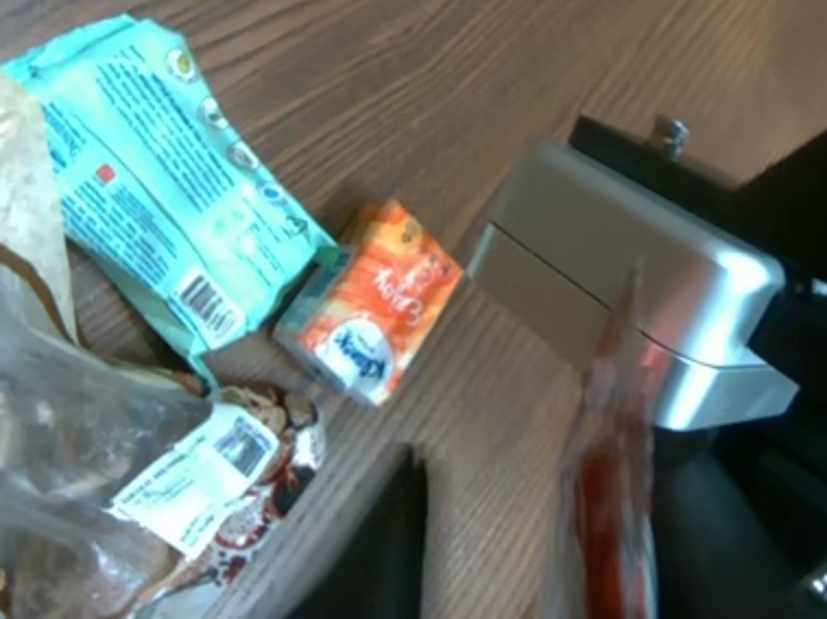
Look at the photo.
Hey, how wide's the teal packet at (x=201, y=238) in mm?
63 mm
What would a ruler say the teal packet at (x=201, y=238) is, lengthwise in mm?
118 mm
